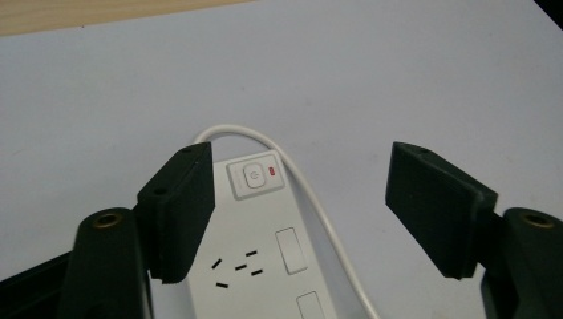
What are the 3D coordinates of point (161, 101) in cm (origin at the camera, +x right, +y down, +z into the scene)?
(-10.4, -5.0, 25.2)

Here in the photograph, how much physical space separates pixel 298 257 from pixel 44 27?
0.997 feet

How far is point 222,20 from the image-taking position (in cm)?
30.1

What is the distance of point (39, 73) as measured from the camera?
242 mm

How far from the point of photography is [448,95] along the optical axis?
0.315 metres

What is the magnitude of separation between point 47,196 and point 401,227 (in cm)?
27.6

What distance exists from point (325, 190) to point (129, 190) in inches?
6.14

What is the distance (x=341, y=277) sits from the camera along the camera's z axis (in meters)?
0.219

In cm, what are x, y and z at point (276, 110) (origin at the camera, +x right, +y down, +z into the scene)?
(-0.3, -4.5, 26.9)

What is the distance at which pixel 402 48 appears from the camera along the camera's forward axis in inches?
13.12

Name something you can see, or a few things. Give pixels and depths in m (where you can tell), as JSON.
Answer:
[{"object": "red light", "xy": [272, 172], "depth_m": 0.216}, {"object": "cord", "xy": [312, 200]}, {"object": "socket", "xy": [237, 273], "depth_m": 0.185}]

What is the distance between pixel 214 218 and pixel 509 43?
0.433 meters

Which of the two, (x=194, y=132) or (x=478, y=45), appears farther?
(x=478, y=45)

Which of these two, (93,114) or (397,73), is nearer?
(93,114)

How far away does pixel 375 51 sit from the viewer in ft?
1.060

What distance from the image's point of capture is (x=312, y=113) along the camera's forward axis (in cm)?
27.5

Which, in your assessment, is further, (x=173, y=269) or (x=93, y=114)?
(x=93, y=114)

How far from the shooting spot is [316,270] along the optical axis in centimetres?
19.4
